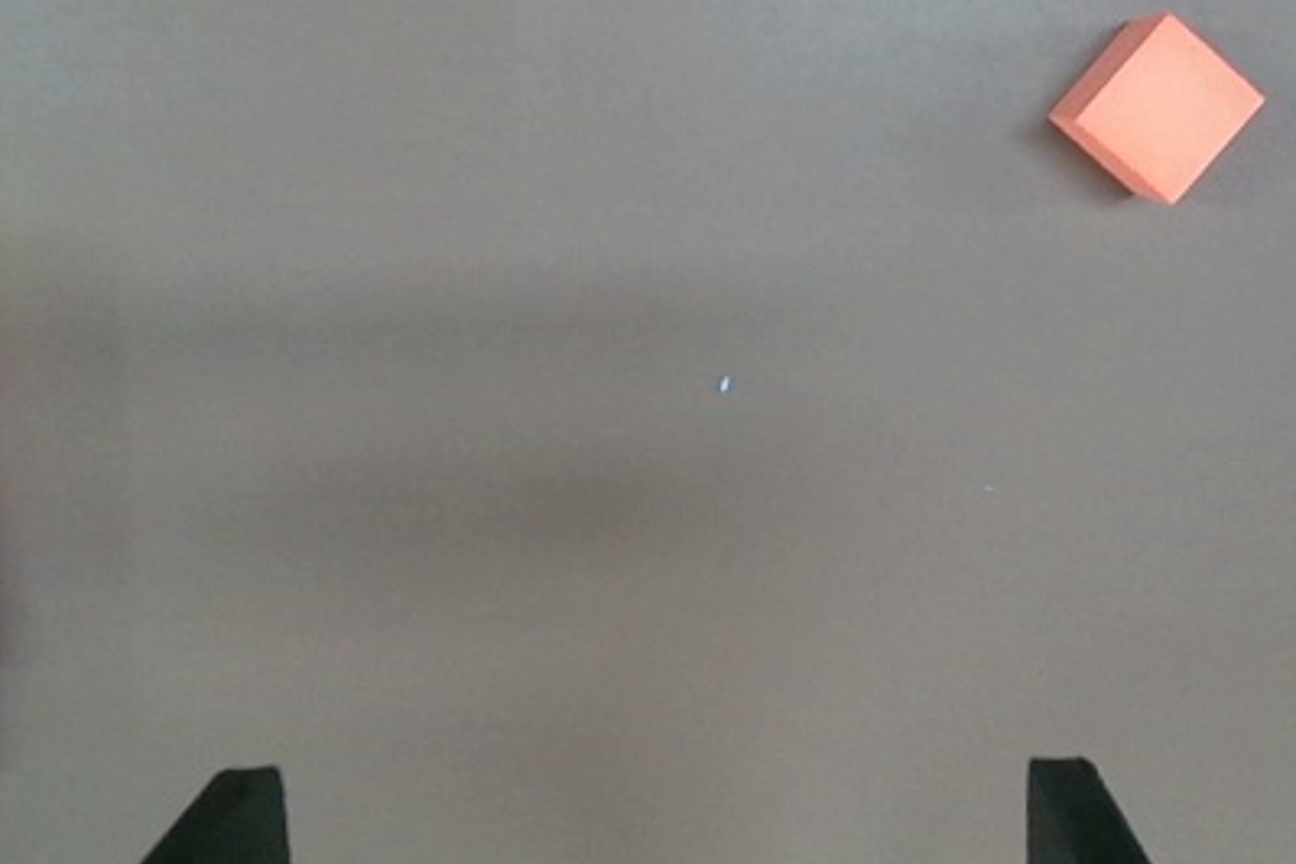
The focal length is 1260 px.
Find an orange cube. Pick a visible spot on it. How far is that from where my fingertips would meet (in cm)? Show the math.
Where the fingertips would meet: pixel (658, 784), depth ≈ 16.4 cm
Orange cube: pixel (1157, 108), depth ≈ 55.8 cm
Ahead = object depth − fingertip depth = 55.8 − 16.4 = 39.4 cm
Right of the fingertips ≈ 19.6 cm
Down from the fingertips ≈ -15.7 cm
Straight-line distance = √(ahead² + right² + down²) = √(39.4² + 19.6² + (-15.7)²) = 46.7 cm
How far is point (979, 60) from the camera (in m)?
0.613
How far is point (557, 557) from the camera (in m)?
0.662
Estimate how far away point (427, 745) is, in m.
0.682
